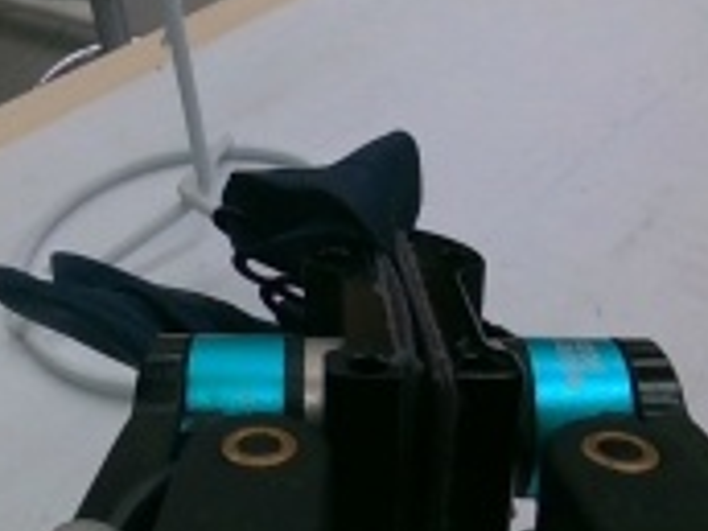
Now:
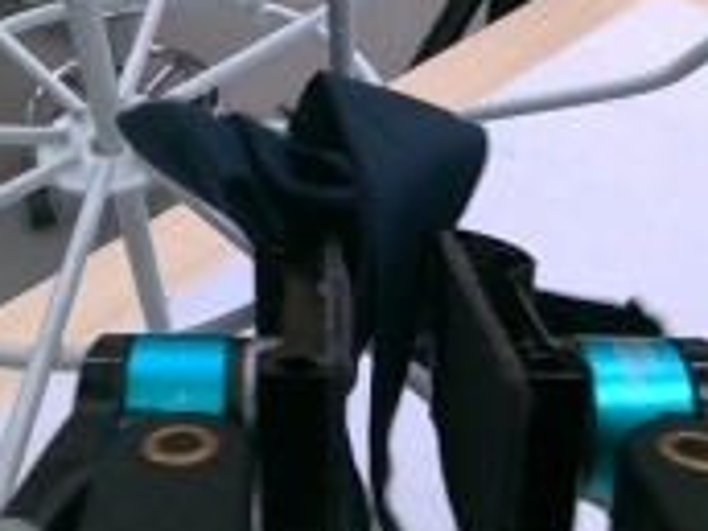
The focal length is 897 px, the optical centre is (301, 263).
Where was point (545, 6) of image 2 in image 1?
out of view
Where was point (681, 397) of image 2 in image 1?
on the gripper
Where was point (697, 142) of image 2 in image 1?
out of view
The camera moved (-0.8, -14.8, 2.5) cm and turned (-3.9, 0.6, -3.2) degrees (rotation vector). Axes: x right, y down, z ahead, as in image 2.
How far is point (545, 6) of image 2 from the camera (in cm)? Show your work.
In image 1: out of view, so can't triangulate
Estimated depth ≈ 61.5 cm
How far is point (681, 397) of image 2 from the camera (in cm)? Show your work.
In image 1: it moves with the camera, so can't triangulate
Estimated depth ≈ 7.8 cm
